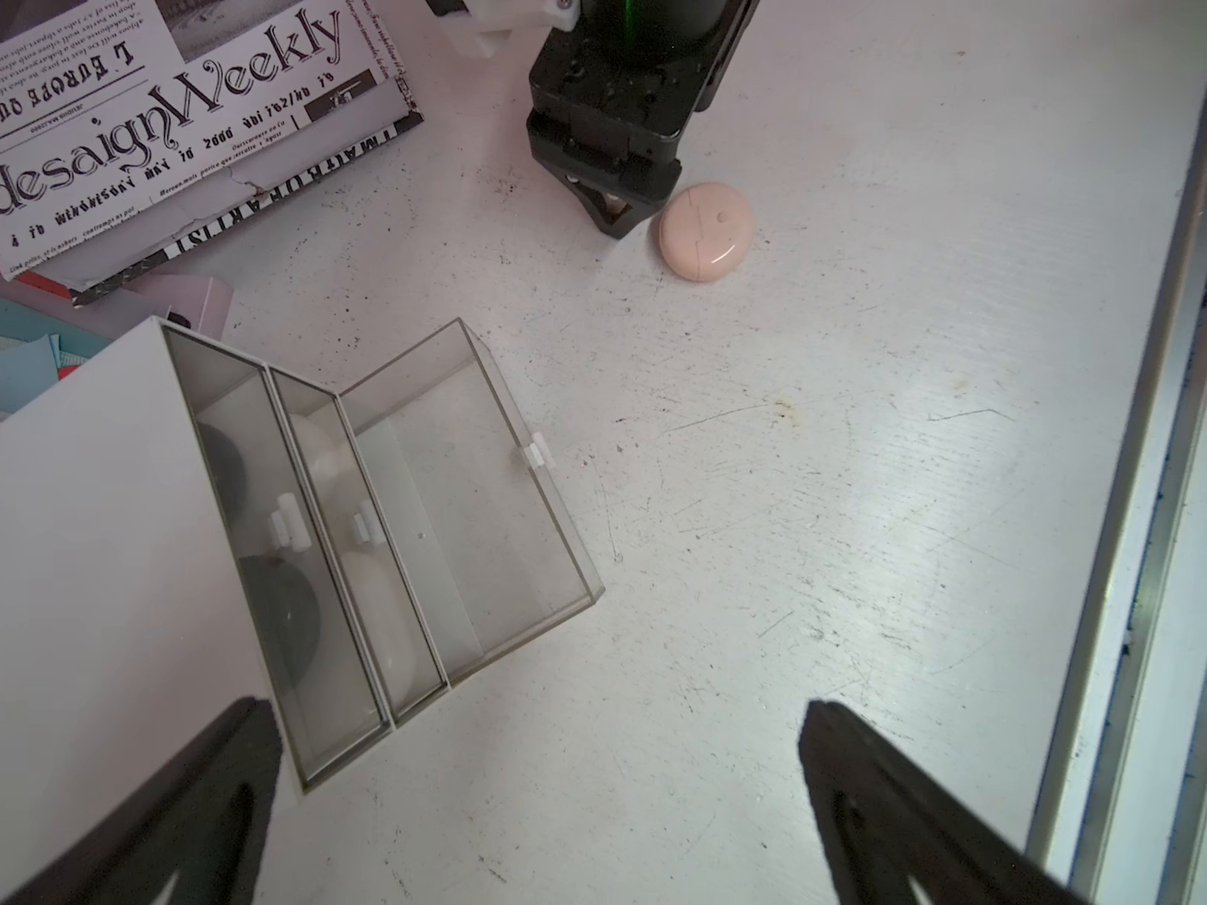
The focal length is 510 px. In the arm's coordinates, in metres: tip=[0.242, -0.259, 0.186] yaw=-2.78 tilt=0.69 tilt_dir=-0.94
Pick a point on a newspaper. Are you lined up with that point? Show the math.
Newspaper: at (94, 102)
Spot straight below the gripper: (633, 614)
Gap right in the image ~ -0.297 m
Gap up in the image ~ 0.271 m
Image right, in the arm's axes = (cos(yaw), sin(yaw)) = (cos(-2.78), sin(-2.78)) = (-0.935, -0.354)
Image up, in the arm's axes = (-sin(yaw), cos(yaw)) = (0.354, -0.935)
Move = gap right * image right + gap up * image up = -0.297 * (-0.935, -0.354) + 0.271 * (0.354, -0.935) = (0.374, -0.148) m
Target = tip + move = (0.242, -0.259) + (0.374, -0.148) = (0.616, -0.407) m
Distance to move = sqrt(0.374**2 + (-0.148)**2) = 0.402 m
Lined up (within 0.02 m)? 0.402 >= 0.02, so no
